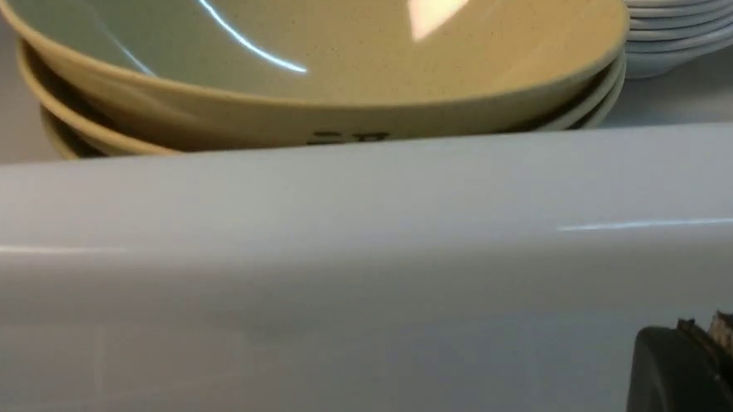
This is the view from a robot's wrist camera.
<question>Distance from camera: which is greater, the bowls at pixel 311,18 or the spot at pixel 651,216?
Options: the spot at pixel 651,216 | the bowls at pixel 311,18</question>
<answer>the bowls at pixel 311,18</answer>
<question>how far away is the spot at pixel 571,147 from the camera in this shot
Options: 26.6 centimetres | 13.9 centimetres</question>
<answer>13.9 centimetres</answer>
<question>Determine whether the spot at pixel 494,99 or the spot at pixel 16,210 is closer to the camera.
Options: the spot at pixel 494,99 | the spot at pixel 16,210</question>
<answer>the spot at pixel 16,210</answer>
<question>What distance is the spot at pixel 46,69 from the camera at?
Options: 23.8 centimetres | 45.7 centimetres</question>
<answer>23.8 centimetres</answer>
